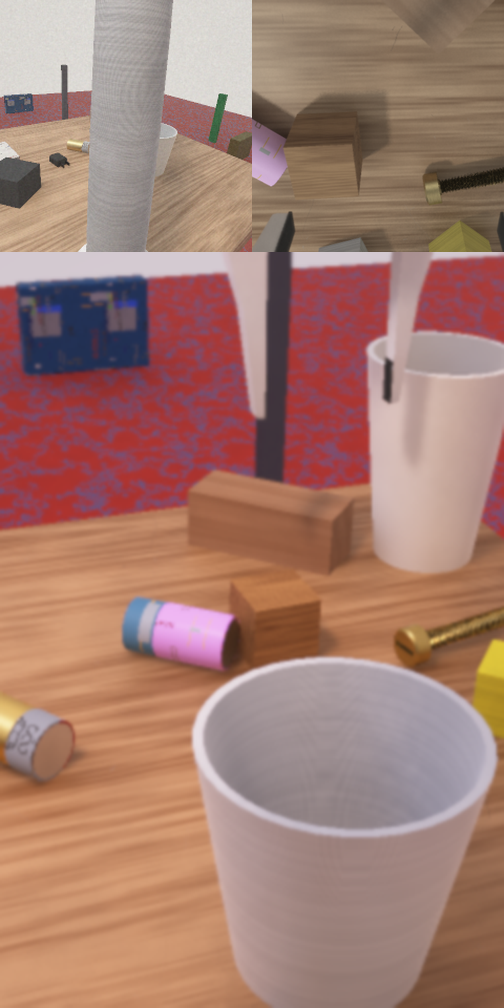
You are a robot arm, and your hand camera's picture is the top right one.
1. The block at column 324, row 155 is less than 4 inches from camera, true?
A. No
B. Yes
A. No
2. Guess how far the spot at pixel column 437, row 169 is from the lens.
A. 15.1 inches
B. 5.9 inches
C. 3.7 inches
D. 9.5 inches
D. 9.5 inches
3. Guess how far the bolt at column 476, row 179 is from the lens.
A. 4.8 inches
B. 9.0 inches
B. 9.0 inches
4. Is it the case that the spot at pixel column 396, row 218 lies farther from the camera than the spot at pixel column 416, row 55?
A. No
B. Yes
B. Yes
